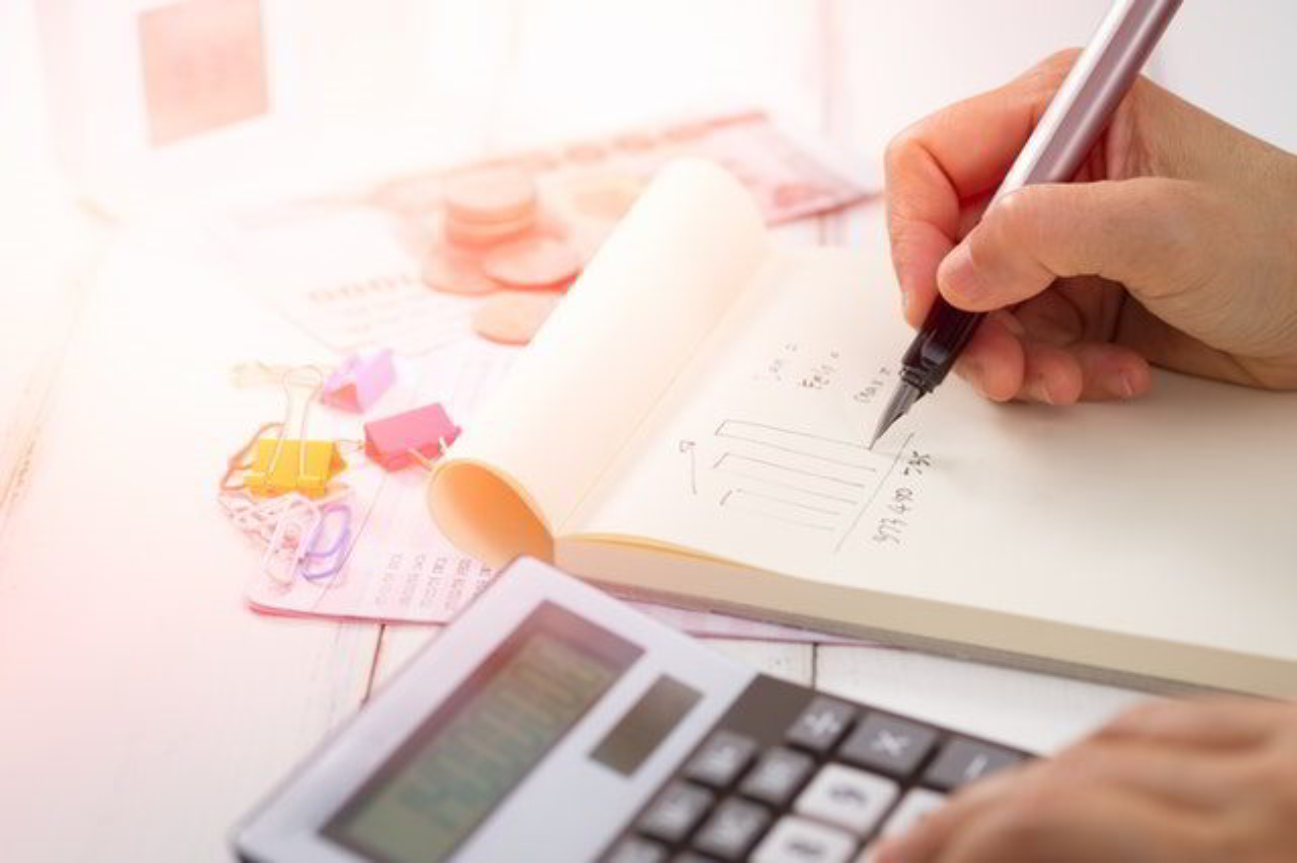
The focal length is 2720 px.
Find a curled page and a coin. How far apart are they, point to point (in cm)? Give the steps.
Curled page: at (598, 363), depth ~ 57.9 cm
Coin: at (531, 262), depth ~ 66.7 cm
Gap across the image ~ 3.2 cm
Depth gap = 66.7 - 57.9 = 8.8 cm
Total distance = sqrt(gap across the image**2 + depth gap**2) = sqrt(3.2**2 + 8.8**2) = 9.4 cm
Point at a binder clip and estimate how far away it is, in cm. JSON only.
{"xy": [292, 466], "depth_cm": 58.7}
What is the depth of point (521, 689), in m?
0.49
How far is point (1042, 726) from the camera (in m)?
0.52
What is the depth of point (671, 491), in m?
0.56
